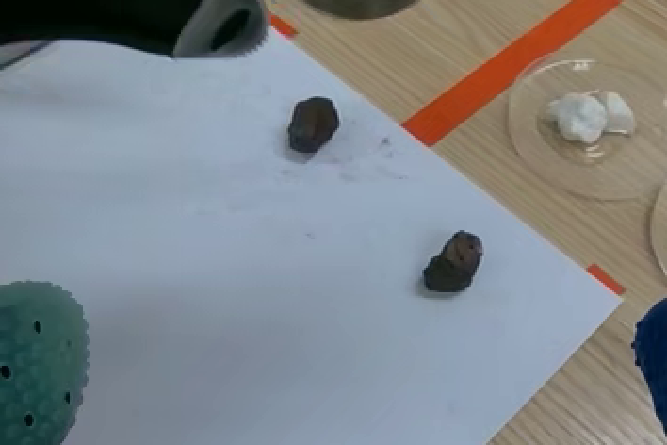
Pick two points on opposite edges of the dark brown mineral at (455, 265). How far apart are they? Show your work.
Actual size ≈ 2.9 cm
Endpoints: (433, 291), (478, 240)
Size in pixels = √((478 - 433)² + (291 - 240)²) = 68 px
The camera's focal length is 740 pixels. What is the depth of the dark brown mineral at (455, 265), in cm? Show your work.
Depth = focal length × actual size / size in pixels = 740 × 2.9 / 68 = 31.6 cm
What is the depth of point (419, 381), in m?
0.30
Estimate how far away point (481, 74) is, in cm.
38.6
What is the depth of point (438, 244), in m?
0.34
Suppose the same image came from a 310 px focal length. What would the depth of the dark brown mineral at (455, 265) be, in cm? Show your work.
Depth = focal length × actual size / size in pixels = 310 × 2.9 / 68 = 13.2 cm
